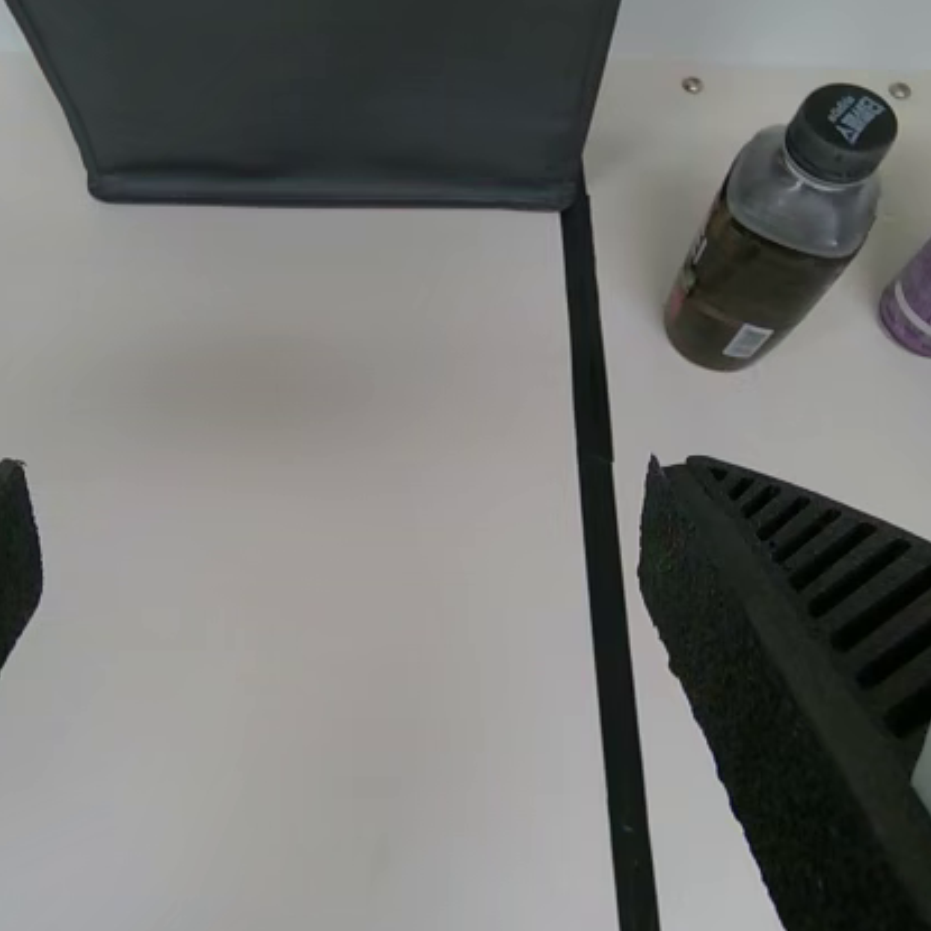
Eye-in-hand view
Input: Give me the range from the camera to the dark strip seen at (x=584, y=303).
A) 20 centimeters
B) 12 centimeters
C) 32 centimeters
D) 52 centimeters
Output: D
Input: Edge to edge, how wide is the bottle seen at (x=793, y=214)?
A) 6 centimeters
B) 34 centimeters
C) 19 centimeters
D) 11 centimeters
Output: A
